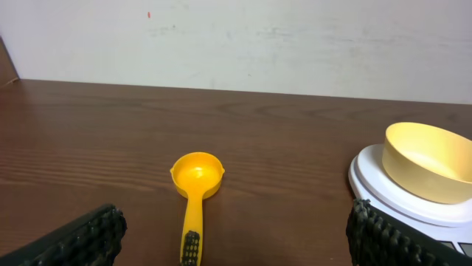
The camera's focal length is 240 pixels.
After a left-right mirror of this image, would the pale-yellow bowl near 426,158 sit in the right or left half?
left

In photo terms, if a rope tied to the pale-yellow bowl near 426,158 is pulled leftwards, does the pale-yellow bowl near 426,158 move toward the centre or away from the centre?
toward the centre

